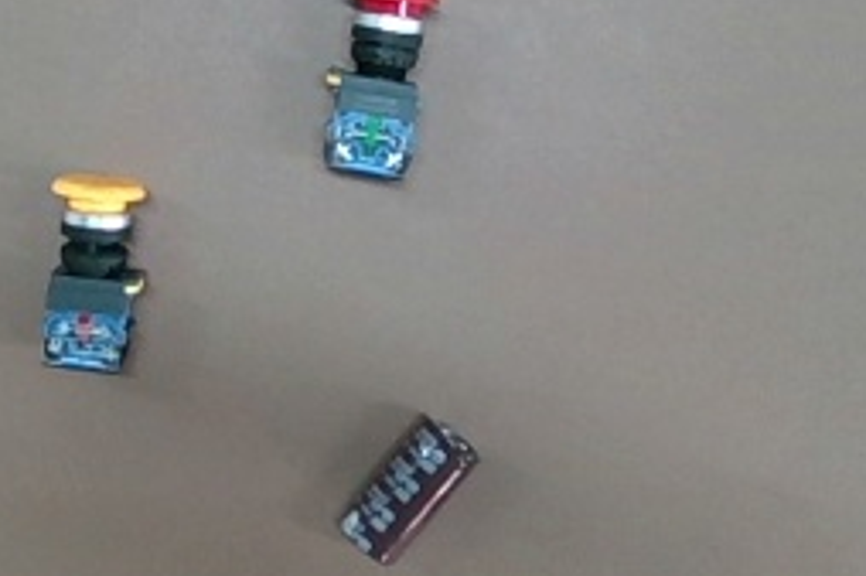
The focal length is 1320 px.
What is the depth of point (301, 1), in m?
0.562
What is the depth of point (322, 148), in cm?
56.9
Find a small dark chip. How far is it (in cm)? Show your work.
Position in the image: (434, 458)
Endpoints: (360, 544), (454, 431)
Size in pixels = sqrt((454 - 360)^2 + (544 - 431)^2) = 147 px
Actual size: about 6.3 cm
Depth = focal length * actual size / size in pixels = 1320 * 6.3 / 147 = 56.6 cm
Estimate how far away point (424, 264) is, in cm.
57.4
